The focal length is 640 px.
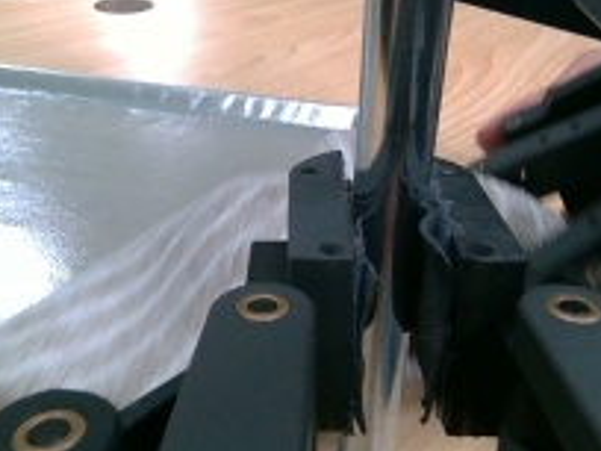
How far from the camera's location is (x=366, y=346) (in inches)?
3.83

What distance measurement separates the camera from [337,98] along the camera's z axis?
39.3cm

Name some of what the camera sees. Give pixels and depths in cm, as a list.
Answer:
- shiny upright post (410, 25): 7.8 cm

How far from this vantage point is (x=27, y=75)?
38.7cm

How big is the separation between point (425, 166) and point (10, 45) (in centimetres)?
43.2

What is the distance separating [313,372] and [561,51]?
486 millimetres

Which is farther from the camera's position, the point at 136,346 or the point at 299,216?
the point at 136,346

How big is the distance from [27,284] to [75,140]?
0.116m

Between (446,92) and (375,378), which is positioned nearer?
(375,378)

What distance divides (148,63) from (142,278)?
0.227 metres

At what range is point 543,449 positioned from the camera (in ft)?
0.242

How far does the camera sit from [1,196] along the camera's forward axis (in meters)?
0.289

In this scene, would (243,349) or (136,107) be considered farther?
(136,107)

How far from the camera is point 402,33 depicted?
0.079 meters

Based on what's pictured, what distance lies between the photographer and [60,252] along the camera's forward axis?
259mm

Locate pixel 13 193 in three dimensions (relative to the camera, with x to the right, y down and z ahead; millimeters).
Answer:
(-130, -15, 291)

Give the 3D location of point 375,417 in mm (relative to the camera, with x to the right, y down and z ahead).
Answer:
(12, 31, 104)

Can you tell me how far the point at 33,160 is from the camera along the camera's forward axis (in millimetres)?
316
